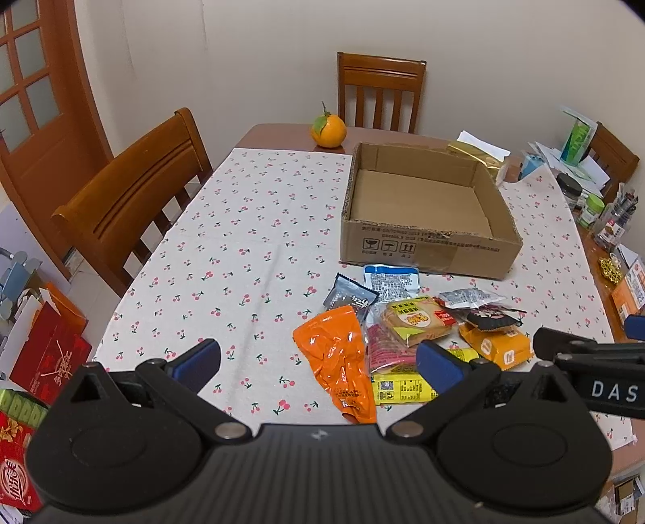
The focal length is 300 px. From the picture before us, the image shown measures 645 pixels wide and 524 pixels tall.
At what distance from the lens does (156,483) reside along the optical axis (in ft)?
0.127

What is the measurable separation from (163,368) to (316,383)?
0.236 metres

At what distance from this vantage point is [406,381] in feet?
0.953

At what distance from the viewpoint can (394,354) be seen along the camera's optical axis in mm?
287

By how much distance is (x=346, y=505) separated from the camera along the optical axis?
1.53 inches

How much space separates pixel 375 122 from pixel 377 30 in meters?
0.444

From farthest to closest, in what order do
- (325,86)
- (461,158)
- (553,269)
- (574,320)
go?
(325,86) → (461,158) → (553,269) → (574,320)

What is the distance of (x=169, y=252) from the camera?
43.2 cm

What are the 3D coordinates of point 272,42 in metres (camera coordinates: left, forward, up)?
(0.212, 1.062, 1.042)

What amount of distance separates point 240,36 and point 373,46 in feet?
2.020

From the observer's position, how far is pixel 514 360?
0.268 m

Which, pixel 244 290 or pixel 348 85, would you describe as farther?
pixel 348 85

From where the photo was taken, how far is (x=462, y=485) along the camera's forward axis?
0.040 m

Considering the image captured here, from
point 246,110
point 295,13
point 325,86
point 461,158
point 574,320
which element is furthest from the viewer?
point 246,110

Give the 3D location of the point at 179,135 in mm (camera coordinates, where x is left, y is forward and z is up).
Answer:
(299, 548, 291)

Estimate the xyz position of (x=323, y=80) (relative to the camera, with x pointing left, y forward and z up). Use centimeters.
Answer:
(-2.1, 118.6, 88.1)

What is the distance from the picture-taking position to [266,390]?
0.980ft

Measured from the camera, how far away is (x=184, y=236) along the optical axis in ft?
1.498

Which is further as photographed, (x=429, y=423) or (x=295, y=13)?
(x=295, y=13)

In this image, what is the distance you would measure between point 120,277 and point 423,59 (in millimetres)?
1366

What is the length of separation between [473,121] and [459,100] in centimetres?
13.0

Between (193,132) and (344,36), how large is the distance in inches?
36.21

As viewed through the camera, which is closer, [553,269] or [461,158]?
[553,269]
